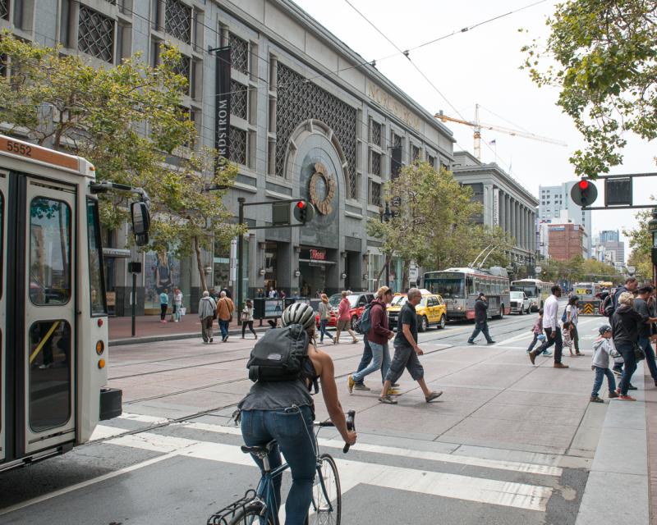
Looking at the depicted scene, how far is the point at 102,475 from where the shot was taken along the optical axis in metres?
5.77

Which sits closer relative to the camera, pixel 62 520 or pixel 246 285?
pixel 62 520

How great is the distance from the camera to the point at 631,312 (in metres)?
9.51

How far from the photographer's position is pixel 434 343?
2069 cm

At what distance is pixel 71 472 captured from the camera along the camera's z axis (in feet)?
19.3

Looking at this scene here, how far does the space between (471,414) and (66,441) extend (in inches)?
224

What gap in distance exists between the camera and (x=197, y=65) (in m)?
33.7

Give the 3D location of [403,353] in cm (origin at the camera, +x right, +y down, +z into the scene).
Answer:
(118, 144, 933)

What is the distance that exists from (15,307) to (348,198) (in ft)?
153

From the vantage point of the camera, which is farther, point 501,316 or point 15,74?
point 501,316

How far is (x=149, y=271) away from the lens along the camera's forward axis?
31641 millimetres

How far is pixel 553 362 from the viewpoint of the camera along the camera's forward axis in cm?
1505

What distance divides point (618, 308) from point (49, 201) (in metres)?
8.52

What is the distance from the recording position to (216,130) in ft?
112

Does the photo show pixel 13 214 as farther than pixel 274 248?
No

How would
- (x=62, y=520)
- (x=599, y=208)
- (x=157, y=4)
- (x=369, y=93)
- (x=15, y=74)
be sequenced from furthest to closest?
(x=369, y=93) > (x=157, y=4) > (x=15, y=74) > (x=599, y=208) > (x=62, y=520)

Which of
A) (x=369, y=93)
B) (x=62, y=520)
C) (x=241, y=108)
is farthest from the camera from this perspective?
(x=369, y=93)

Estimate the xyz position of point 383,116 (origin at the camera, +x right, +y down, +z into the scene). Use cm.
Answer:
(528, -1388, 5653)

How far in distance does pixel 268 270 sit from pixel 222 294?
2156 cm

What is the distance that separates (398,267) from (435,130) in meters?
19.3

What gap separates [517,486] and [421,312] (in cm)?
2119

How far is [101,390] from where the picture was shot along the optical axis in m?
5.91

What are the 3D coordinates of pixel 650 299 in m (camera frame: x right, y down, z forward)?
(7.22, 0.82, 13.30)
